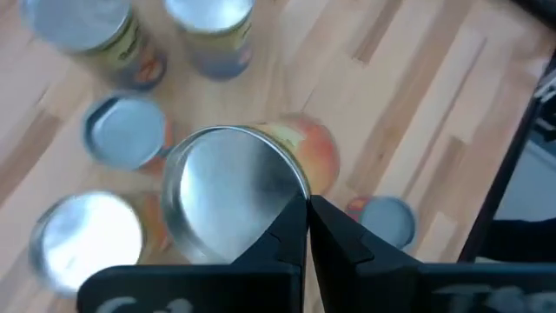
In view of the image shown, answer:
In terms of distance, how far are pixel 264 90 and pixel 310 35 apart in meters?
0.120

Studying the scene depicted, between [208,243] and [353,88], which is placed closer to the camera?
[208,243]

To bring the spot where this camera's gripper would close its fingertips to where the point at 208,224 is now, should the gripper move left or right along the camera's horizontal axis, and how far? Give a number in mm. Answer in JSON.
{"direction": "left", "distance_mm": 42}

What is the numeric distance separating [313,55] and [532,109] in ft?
1.077

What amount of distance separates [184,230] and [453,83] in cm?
40.9

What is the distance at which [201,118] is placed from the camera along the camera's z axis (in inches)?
11.60

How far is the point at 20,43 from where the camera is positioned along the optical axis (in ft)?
1.048

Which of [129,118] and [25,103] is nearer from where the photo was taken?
[129,118]

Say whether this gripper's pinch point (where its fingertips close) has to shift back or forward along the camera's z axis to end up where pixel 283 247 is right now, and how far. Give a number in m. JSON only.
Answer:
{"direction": "back", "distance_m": 0.044}

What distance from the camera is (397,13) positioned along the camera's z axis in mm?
387

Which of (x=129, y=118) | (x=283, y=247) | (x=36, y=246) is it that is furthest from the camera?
(x=129, y=118)

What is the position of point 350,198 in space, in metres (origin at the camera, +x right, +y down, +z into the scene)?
(0.087, 0.049, 0.351)

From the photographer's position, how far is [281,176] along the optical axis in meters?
0.114

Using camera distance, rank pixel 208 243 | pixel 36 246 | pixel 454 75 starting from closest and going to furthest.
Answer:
pixel 208 243 → pixel 36 246 → pixel 454 75

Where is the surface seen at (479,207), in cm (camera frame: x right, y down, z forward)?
(26.4, 6.4, 37.2)

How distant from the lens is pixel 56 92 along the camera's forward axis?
1.046 ft

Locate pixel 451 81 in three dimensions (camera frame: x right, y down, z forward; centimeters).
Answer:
(23.6, -10.8, 38.7)

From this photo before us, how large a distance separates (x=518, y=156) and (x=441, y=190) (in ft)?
0.428

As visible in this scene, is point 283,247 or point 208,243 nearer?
point 283,247

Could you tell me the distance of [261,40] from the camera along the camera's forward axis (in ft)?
1.023

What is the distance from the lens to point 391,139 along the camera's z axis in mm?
366

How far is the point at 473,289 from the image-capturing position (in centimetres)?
3.6

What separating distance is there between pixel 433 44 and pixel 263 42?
24.7 cm

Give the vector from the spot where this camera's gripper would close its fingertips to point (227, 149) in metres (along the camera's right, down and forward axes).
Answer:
(-0.032, -0.023, 0.006)

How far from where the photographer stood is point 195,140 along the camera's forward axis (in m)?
0.116

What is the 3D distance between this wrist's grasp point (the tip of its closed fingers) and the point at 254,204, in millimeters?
23

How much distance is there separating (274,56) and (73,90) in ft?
0.774
